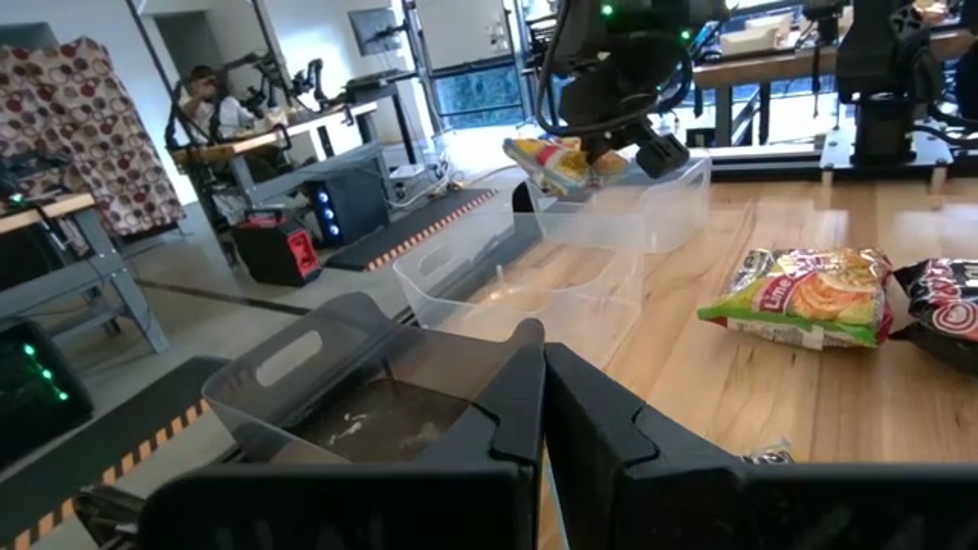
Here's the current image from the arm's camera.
Q1. Which horizontal direction should the Lime Chili Shrimp packet @ (803, 298) be moved so that it is in the centre of the image, not off to one side?
A1. left

Q2. Is the tool center point of the end effector to the left of the dark packet @ (939, 281)? Write 1 for yes and 0 for no.
A2. 1

